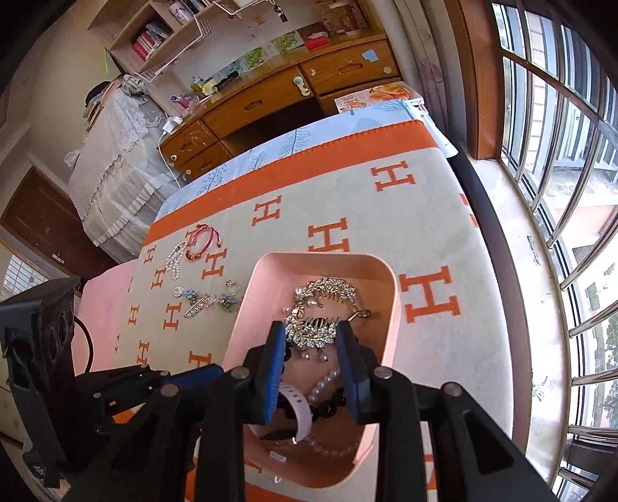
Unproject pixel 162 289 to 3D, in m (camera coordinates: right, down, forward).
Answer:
(-0.268, 0.042, 0.368)

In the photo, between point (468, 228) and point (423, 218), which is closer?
point (468, 228)

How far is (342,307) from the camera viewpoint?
206 millimetres

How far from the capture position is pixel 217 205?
0.399 meters

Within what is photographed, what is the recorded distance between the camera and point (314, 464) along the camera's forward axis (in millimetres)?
140

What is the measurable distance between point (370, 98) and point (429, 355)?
69.4 centimetres

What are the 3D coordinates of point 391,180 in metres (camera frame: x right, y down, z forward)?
(0.095, -0.099, 0.250)

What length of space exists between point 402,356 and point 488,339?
7.3 centimetres

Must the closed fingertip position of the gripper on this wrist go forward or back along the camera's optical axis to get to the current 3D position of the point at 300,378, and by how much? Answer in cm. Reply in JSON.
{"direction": "forward", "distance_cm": 6.1}

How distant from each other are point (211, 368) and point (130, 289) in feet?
1.485

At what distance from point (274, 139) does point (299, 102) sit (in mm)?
527

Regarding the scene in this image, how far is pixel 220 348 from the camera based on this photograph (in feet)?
0.816

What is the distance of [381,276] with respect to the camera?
0.609 feet

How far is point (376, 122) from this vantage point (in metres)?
0.319

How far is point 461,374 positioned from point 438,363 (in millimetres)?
22

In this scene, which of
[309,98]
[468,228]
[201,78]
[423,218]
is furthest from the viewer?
[201,78]

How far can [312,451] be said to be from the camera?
0.150m

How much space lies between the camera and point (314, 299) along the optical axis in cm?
21.9

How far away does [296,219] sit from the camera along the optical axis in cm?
28.6

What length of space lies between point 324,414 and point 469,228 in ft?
0.672

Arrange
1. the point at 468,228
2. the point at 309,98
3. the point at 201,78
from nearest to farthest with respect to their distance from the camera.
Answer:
the point at 468,228 < the point at 309,98 < the point at 201,78

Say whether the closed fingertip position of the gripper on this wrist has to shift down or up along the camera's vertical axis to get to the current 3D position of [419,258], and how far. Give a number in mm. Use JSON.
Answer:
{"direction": "up", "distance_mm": 44}

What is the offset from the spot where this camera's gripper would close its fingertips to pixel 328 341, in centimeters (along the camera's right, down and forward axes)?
(1.4, 2.3, 4.9)

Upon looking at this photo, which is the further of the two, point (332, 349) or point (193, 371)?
point (332, 349)

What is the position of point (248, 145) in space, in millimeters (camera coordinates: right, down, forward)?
(-308, -612, 1054)

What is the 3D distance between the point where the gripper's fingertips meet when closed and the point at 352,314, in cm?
6.6

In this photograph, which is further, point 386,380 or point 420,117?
point 420,117
